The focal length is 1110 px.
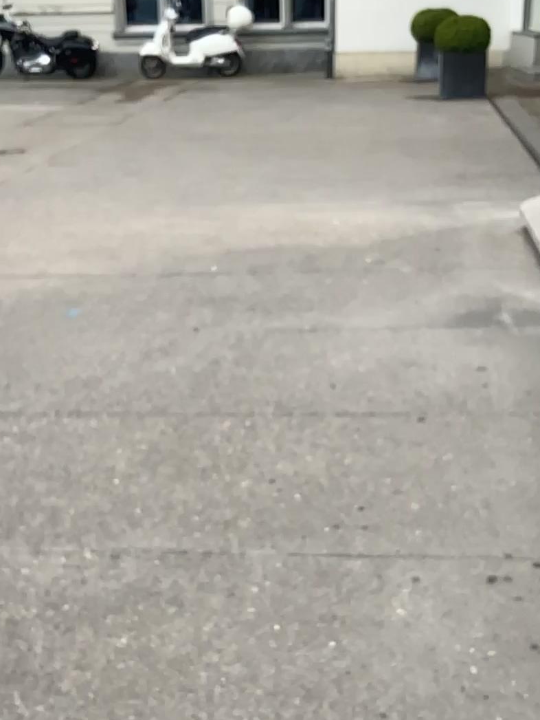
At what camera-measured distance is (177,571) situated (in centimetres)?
315

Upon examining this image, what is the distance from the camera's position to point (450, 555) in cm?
318

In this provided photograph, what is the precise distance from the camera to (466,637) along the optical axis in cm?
275

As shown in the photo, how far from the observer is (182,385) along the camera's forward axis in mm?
4667

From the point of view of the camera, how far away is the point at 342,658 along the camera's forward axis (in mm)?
2679

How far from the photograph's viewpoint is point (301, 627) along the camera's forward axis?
9.27 feet

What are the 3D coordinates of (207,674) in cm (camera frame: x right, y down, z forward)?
(-15, 76, 264)

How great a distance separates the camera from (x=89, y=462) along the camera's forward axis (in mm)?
3936

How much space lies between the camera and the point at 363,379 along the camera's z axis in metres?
4.64

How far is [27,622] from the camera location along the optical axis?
2.90 meters
